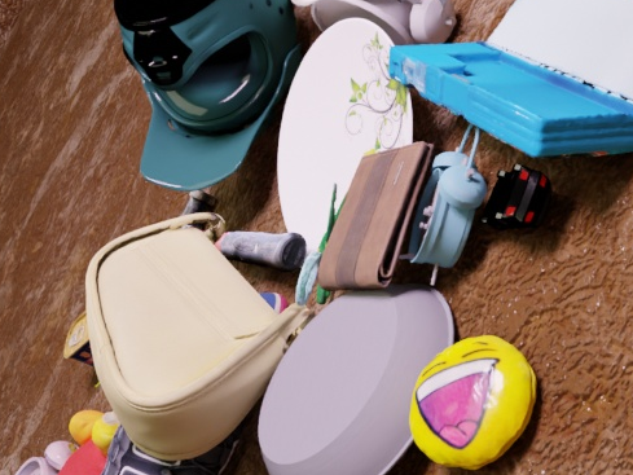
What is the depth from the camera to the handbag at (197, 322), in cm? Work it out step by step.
Opposite edges: (99, 249), (253, 407)
True size across the view ≈ 19.3 cm
Size in pixels = √((253 − 99)² + (407 − 249)²) = 221 px
Focal length ≈ 1190 px
Depth = focal length × true size / size in pixels = 1190 × 19.3 / 221 = 103.9 cm
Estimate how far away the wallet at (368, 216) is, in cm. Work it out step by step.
Opposite edges: (398, 147), (348, 290)
True size across the view ≈ 11.9 cm
Size in pixels = √((398 − 348)² + (290 − 147)²) = 151 px
Depth = focal length × true size / size in pixels = 1190 × 11.9 / 151 = 93.8 cm
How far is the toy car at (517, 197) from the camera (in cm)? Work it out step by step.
Opposite edges: (524, 165), (497, 228)
True size across the view ≈ 4.9 cm
Size in pixels = √((524 − 497)² + (228 − 165)²) = 69 px
Depth = focal length × true size / size in pixels = 1190 × 4.9 / 69 = 84.5 cm
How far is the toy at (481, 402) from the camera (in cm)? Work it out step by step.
Opposite edges: (473, 336), (473, 470)
True size across the view ≈ 8.9 cm
Size in pixels = 470 − 336 = 134 px
Depth = focal length × true size / size in pixels = 1190 × 8.9 / 134 = 79.0 cm
